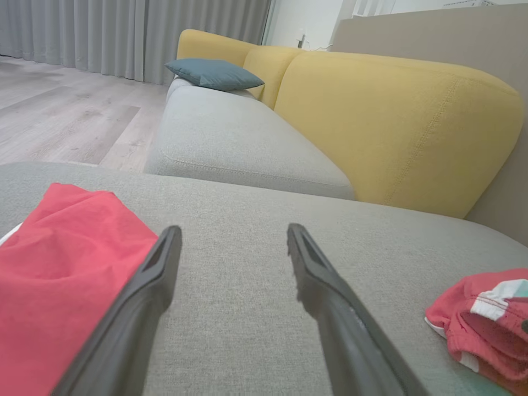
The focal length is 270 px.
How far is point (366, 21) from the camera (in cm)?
135.4
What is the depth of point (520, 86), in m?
0.672
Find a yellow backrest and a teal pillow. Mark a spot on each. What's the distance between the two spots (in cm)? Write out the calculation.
Yellow backrest: pixel (412, 121), depth ≈ 63.4 cm
Teal pillow: pixel (209, 73), depth ≈ 156.0 cm
Gap in the image plane ≈ 81.8 cm
Depth gap = 156.0 − 63.4 = 92.6 cm
Distance = √(gap in the image plane² + depth gap²) = √(81.8² + 92.6²) = 123.6 cm
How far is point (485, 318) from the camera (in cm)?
22.0
